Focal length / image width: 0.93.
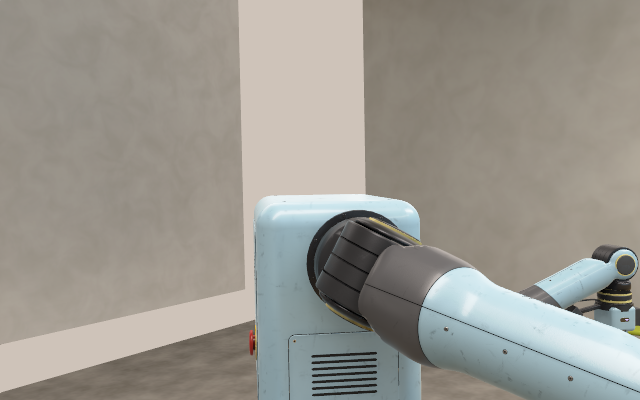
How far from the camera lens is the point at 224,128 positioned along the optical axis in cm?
779.9

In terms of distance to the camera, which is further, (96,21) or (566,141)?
(96,21)

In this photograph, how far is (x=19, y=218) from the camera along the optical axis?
5.739 meters

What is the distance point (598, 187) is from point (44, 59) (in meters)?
5.323

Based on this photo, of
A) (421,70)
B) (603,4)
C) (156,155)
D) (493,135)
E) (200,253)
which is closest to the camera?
(603,4)

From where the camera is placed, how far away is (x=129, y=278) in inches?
263.87

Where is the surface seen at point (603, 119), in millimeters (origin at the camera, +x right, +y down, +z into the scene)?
(2403, -682, 5074)

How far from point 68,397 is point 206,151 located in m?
3.915

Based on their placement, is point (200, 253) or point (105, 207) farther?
point (200, 253)

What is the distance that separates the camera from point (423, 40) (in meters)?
6.085

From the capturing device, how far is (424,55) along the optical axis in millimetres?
6086

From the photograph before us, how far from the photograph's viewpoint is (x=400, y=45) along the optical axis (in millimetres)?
6252

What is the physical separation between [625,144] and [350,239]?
505.3 centimetres

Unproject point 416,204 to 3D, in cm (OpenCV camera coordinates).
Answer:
(100.3, 4.7, 621.9)

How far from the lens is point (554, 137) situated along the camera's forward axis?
5.330 metres

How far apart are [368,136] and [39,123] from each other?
3354 millimetres

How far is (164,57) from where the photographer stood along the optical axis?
7042mm

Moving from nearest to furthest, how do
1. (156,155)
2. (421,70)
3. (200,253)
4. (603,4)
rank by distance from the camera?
(603,4) → (421,70) → (156,155) → (200,253)

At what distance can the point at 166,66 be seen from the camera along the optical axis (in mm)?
7066

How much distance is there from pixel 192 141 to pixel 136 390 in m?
3.715

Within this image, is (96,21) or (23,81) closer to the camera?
(23,81)

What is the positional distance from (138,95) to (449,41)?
3.461m

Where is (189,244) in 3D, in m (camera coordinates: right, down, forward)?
(-1.606, 0.548, 7.366)
